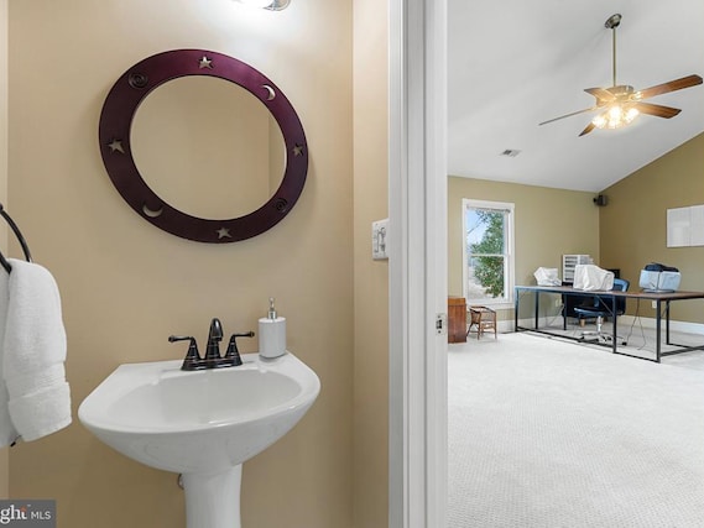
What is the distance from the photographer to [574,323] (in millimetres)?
6787

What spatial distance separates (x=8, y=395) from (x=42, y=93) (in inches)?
34.7

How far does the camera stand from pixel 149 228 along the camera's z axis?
1.24 metres

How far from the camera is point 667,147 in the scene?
6.08 metres

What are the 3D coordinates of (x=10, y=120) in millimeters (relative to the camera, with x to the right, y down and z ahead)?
(-981, -414, 1127)

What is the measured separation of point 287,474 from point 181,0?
166 centimetres

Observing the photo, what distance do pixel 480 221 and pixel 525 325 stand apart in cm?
199

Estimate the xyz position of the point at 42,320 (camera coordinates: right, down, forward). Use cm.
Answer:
(-62, 11, 78)

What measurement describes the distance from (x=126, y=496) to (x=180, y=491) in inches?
5.9

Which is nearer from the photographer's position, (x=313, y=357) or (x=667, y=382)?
(x=313, y=357)

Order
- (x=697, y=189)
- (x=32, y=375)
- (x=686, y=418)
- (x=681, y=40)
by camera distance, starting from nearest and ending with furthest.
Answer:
1. (x=32, y=375)
2. (x=686, y=418)
3. (x=681, y=40)
4. (x=697, y=189)

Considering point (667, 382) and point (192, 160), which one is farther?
point (667, 382)

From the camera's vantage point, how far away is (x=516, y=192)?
6401mm

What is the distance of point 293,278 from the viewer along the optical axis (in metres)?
1.39

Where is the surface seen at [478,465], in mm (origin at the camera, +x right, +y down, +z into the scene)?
(691, 1099, 2035)

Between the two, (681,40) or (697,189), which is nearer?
(681,40)

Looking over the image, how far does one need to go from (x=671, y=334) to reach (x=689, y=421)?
417 cm

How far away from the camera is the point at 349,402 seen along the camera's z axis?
4.73 ft

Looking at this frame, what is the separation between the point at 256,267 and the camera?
135cm

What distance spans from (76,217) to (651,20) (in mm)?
4870

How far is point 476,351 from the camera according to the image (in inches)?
186

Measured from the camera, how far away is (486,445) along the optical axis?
88.9 inches

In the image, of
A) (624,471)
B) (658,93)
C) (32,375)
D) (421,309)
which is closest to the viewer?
(32,375)
